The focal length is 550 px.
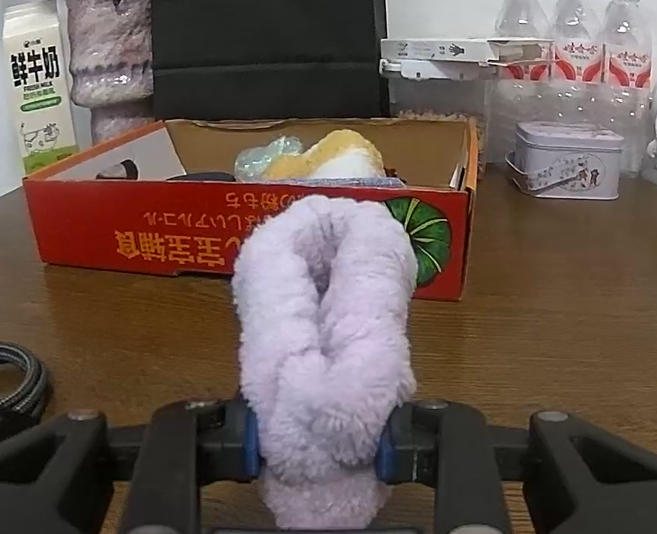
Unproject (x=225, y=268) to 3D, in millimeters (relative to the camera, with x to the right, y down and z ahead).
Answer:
(-68, 1, 360)

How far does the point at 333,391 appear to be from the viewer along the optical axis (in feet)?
0.332

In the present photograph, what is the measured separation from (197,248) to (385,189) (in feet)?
0.436

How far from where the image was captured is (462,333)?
29.9cm

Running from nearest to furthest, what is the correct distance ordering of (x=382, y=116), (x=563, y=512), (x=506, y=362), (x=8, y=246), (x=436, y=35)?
(x=563, y=512) < (x=506, y=362) < (x=8, y=246) < (x=382, y=116) < (x=436, y=35)

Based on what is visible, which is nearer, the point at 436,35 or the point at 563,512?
the point at 563,512

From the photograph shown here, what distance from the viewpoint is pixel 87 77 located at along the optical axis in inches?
22.58

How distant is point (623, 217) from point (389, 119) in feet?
0.795

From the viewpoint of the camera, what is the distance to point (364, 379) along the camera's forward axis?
103 mm

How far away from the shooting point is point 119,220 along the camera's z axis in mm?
364

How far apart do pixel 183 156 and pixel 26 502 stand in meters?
0.561

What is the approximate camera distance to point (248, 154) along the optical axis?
1.604ft

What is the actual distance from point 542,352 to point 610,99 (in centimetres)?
39.9

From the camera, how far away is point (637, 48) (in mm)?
506

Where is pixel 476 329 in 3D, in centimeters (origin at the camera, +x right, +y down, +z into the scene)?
(8.4, 3.6, 30.3)

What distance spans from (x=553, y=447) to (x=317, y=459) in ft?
0.143

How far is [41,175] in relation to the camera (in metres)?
0.394

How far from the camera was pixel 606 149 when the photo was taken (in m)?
0.482

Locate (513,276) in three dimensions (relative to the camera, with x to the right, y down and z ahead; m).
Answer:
(0.125, 0.007, 0.359)

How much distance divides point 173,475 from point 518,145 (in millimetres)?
529

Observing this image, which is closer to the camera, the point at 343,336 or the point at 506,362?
the point at 343,336

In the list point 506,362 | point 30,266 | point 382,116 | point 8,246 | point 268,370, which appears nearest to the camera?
point 268,370

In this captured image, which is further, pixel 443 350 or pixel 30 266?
pixel 30 266
